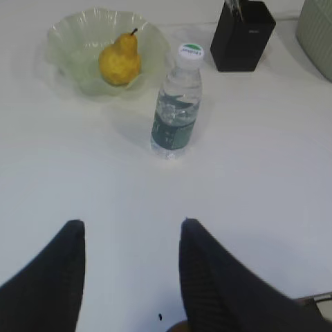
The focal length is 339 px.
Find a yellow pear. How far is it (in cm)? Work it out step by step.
Location: (120, 60)
Endpoints: (116, 38), (122, 85)
Span in the image = sqrt((122 - 116)^2 + (85 - 38)^2) = 47 px
True span: about 7.5 cm
Distance = focal length * true span / span in the image = 339 * 7.5 / 47 = 54.1 cm
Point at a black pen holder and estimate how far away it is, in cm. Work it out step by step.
Location: (242, 36)
Endpoints: (216, 29), (265, 45)
Span in the image = sqrt((265 - 216)^2 + (45 - 29)^2) = 52 px
True span: about 9.2 cm
Distance = focal length * true span / span in the image = 339 * 9.2 / 52 = 60.0 cm
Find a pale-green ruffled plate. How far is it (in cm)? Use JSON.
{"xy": [66, 36], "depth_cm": 60.2}
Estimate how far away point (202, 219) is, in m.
0.46
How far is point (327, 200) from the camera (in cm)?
48.7
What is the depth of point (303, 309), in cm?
6.8
